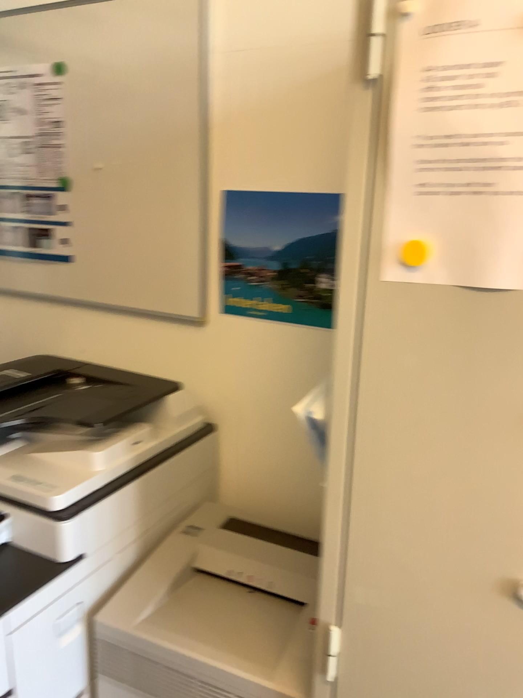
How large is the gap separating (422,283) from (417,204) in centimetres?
9

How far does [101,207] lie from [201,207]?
12.6 inches

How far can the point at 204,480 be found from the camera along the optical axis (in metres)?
1.41

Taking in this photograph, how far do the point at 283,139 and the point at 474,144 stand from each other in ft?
2.36

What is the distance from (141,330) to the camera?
1.55 metres

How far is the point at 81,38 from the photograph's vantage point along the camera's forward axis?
144cm

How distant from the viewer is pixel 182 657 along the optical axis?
1001mm

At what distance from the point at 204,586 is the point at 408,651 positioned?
0.51 metres

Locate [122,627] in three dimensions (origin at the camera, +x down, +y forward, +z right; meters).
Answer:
(0.51, 1.04, -0.25)

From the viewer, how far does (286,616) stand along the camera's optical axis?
1.09m

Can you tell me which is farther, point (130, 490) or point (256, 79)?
point (256, 79)

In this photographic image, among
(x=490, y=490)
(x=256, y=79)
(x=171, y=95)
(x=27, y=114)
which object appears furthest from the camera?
(x=27, y=114)

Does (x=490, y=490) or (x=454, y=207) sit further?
(x=490, y=490)

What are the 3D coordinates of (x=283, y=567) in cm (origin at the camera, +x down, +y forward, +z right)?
(43, 111, 4)

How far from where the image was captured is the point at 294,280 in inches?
51.9

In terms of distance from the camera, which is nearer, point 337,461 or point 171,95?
point 337,461

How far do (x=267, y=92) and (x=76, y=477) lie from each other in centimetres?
89

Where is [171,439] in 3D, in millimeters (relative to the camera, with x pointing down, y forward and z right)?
(214, 1275, -195)

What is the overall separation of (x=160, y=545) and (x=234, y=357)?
47 cm

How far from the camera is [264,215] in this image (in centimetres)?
131

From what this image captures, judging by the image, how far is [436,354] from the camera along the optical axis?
675 millimetres

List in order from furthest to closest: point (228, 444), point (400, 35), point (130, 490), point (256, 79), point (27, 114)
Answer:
point (27, 114), point (228, 444), point (256, 79), point (130, 490), point (400, 35)

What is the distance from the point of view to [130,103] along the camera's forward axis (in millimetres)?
1408
